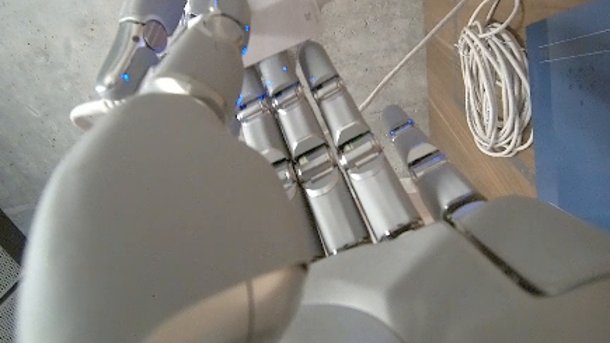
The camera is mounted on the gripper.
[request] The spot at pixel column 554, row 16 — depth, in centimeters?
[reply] around 27.2cm
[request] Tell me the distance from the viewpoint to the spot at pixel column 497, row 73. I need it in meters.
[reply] around 0.375m
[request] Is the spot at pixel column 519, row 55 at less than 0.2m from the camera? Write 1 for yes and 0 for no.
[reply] 0
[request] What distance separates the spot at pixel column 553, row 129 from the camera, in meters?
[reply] around 0.299m
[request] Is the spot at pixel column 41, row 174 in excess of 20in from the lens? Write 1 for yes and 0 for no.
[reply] 1
